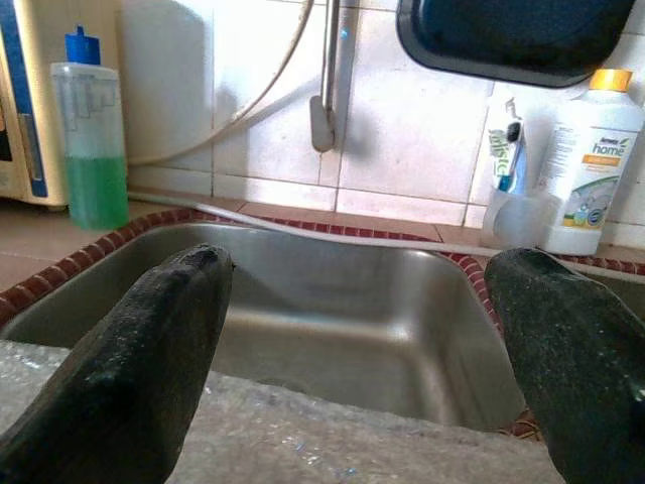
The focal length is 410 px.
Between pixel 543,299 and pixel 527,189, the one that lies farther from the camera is pixel 527,189.
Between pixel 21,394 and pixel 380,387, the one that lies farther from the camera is pixel 380,387.
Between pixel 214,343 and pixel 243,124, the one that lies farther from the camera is pixel 243,124.
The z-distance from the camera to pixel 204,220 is 53 cm.
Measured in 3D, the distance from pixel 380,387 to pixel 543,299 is 44 cm.
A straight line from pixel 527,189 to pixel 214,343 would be 47 cm long.
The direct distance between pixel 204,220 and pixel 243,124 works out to 15 cm.
